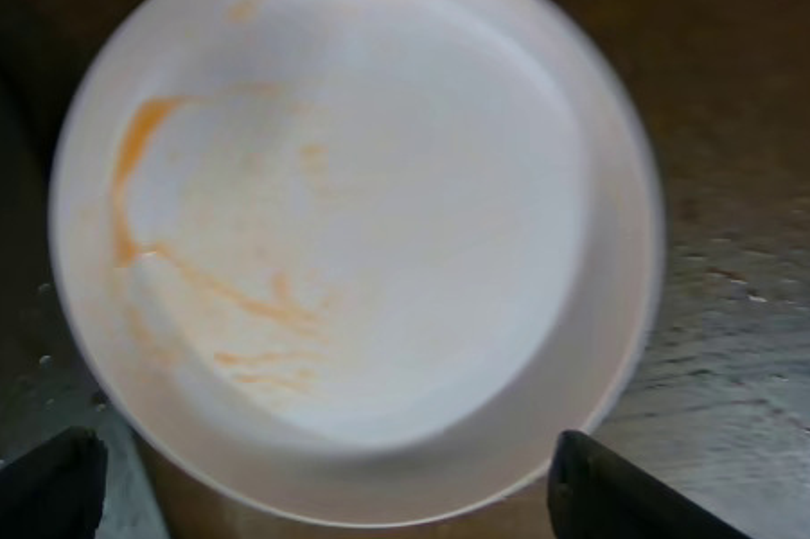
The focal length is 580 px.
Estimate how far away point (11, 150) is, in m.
0.232
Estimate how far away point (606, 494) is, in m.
0.076
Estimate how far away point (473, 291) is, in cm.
20.0
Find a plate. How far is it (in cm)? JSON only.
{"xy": [354, 209], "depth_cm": 20.2}
